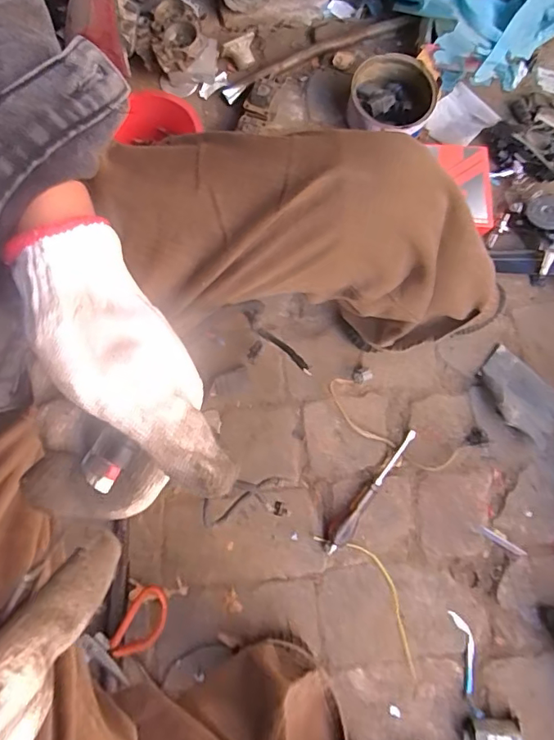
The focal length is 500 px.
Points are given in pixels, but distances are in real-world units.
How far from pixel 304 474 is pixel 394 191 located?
1.829ft

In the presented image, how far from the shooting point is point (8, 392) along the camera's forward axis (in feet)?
1.307

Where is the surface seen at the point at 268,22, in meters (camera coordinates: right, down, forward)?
(-0.018, -0.708, 0.870)

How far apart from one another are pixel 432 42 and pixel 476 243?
559 millimetres

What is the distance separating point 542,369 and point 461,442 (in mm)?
185

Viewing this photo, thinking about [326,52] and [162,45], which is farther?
[326,52]

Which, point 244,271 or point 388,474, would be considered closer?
point 244,271

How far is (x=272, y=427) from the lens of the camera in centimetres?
86.0

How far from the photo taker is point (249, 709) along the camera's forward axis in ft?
2.210

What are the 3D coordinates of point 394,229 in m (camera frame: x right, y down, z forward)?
(0.095, -0.118, 0.391)

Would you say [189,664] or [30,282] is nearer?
[30,282]

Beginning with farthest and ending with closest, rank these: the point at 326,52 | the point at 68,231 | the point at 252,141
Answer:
the point at 326,52
the point at 252,141
the point at 68,231

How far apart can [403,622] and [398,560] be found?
0.072m

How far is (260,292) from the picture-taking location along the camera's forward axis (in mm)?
435

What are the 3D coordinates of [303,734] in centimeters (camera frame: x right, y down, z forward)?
(3.1, 36.5, 69.7)

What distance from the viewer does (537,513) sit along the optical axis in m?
0.844

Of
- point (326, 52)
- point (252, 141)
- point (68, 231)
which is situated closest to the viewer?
point (68, 231)

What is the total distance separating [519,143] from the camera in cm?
83.3

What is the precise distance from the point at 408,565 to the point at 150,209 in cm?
66.4

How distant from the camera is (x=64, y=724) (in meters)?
0.421

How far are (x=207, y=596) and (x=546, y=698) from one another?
0.471 metres

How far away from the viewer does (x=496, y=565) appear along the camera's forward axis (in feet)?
2.763

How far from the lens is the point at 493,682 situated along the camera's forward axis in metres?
0.830
